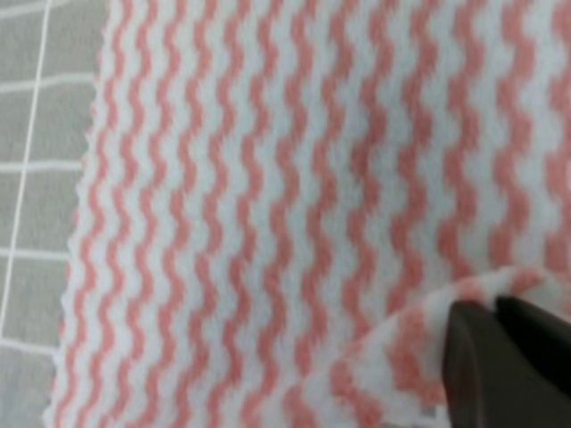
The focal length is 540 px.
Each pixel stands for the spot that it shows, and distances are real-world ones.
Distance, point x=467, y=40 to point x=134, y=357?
~16.3 centimeters

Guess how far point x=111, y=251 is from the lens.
About 22.5 centimeters.

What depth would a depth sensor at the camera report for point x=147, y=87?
22.7 centimeters.

